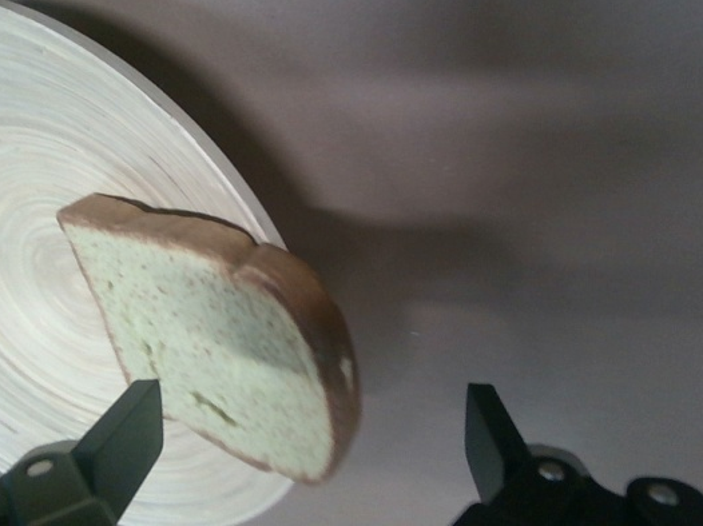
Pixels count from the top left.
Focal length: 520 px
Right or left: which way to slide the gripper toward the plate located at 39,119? Left.
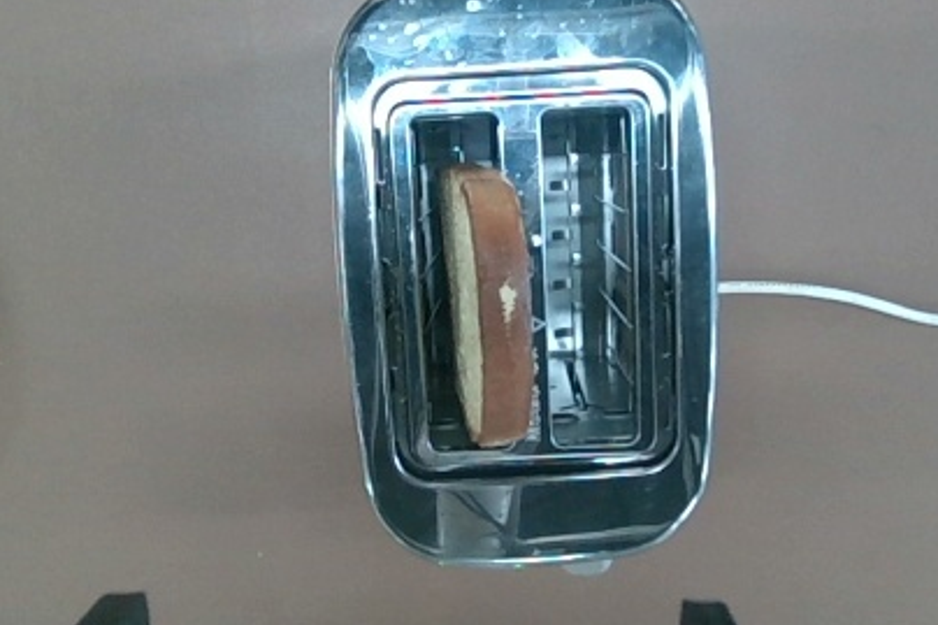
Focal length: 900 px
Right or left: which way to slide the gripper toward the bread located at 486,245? Right.
